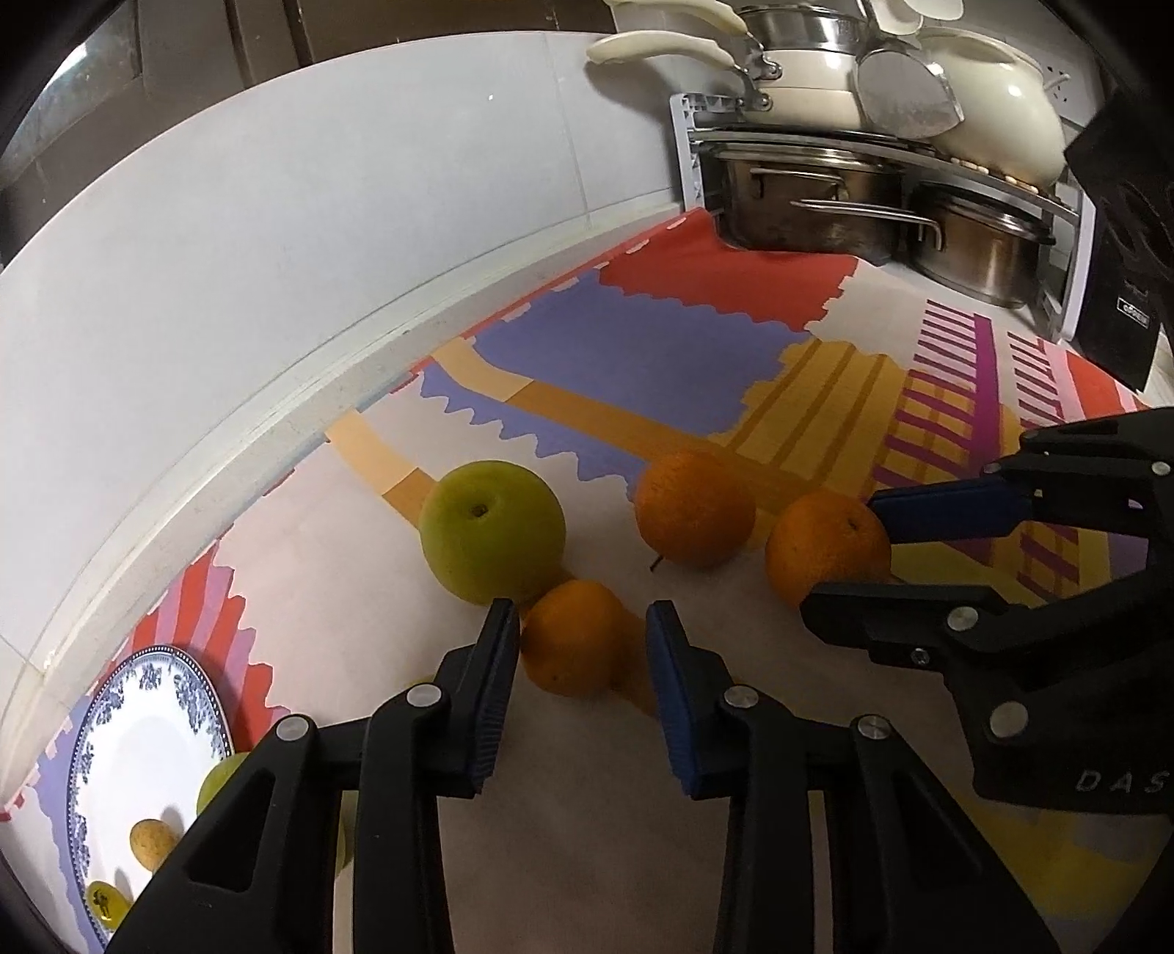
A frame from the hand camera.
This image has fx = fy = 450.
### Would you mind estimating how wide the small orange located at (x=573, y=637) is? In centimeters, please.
3.1

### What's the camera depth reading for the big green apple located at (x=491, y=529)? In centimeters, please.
13.1

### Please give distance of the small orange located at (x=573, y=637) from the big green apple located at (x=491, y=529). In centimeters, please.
4.0

